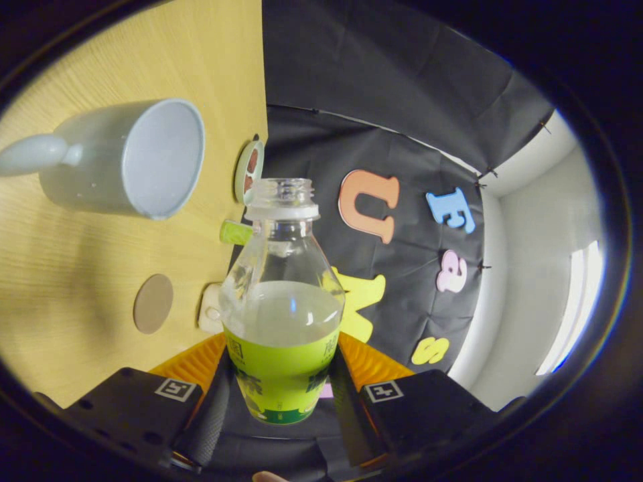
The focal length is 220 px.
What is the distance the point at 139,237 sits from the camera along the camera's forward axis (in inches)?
8.40

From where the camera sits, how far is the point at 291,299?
9.0 centimetres

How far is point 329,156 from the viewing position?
0.81 metres

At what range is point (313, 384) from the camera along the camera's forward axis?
10.3cm

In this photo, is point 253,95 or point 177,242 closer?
point 177,242

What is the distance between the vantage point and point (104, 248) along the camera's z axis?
0.14 metres

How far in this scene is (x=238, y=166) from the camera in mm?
552

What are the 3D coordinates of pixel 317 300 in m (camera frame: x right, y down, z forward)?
(-0.001, 0.031, 0.095)

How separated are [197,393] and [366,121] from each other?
111.7 centimetres

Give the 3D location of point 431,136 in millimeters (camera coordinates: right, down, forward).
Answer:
(600, -610, 884)

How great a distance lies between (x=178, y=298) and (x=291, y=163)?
2.174 feet

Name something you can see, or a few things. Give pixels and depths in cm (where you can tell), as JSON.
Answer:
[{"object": "pale grey-blue cup", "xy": [131, 161]}, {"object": "wooden table", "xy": [71, 288]}, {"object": "round brown coaster", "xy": [153, 303], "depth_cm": 26.2}, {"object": "clear bottle", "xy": [282, 302]}]

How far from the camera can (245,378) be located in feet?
0.32

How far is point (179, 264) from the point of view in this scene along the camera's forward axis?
352 millimetres

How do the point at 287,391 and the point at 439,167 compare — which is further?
the point at 439,167

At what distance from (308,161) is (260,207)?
2.535ft

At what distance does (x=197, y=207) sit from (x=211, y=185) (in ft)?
0.28

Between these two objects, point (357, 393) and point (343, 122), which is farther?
point (343, 122)
